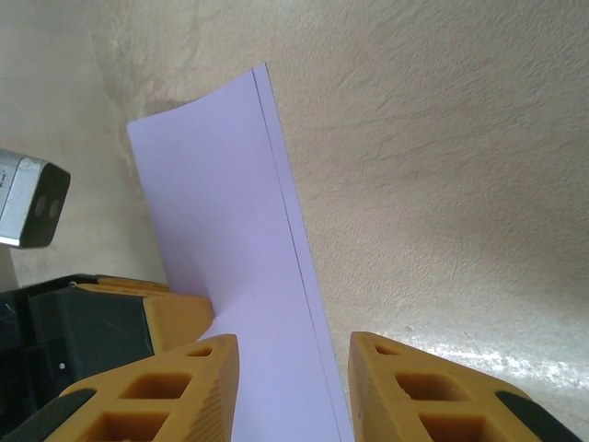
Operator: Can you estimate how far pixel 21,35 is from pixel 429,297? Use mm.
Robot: roughly 381 millimetres
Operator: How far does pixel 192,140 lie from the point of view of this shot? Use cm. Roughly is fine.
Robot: roughly 19 centimetres
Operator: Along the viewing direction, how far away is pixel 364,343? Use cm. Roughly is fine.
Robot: roughly 8 centimetres
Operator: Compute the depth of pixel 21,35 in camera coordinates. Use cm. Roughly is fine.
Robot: roughly 31 centimetres
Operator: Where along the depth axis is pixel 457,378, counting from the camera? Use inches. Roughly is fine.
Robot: roughly 3 inches
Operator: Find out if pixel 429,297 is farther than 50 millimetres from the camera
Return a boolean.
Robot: true
